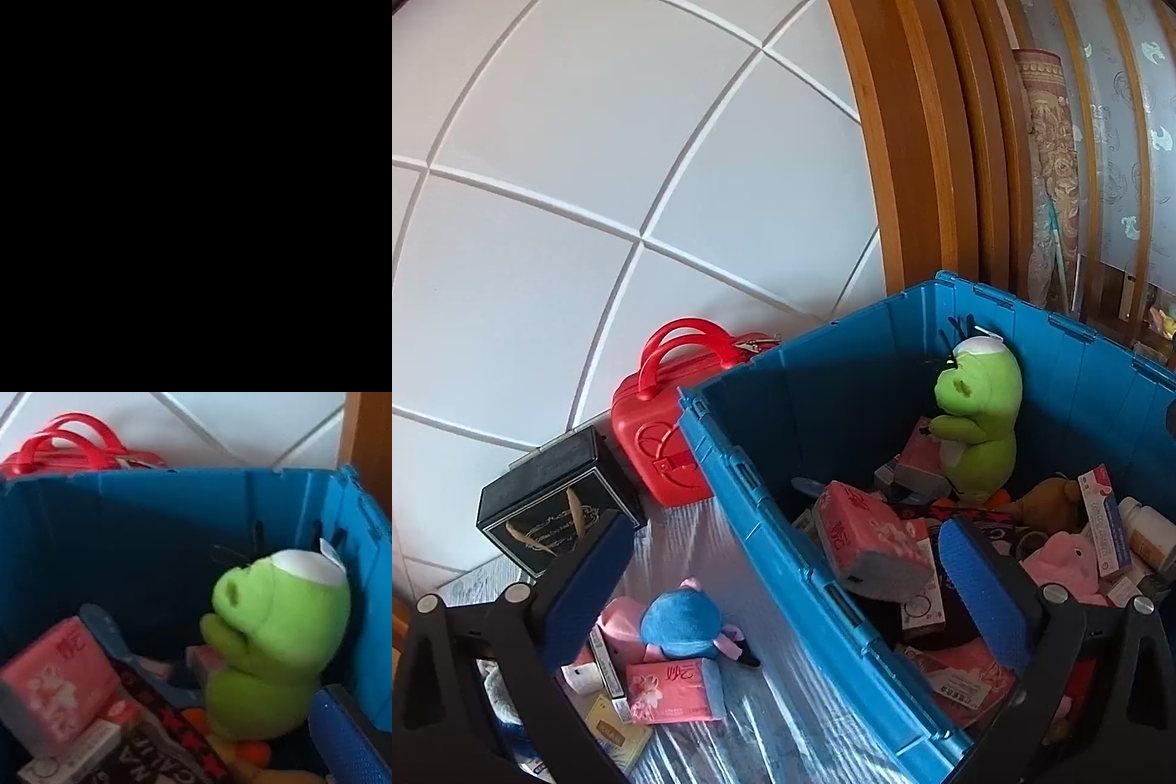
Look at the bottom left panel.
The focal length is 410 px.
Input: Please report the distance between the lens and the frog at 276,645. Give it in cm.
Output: Roughly 35.4 cm from the viewpoint.
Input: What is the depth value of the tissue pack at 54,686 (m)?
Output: About 0.349 m.
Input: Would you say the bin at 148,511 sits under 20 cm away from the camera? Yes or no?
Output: No.
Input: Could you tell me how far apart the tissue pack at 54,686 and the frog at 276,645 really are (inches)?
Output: roughly 7.8 in
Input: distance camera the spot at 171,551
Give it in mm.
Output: It's about 497 mm away.
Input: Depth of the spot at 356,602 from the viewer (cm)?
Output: It's about 38.6 cm away.
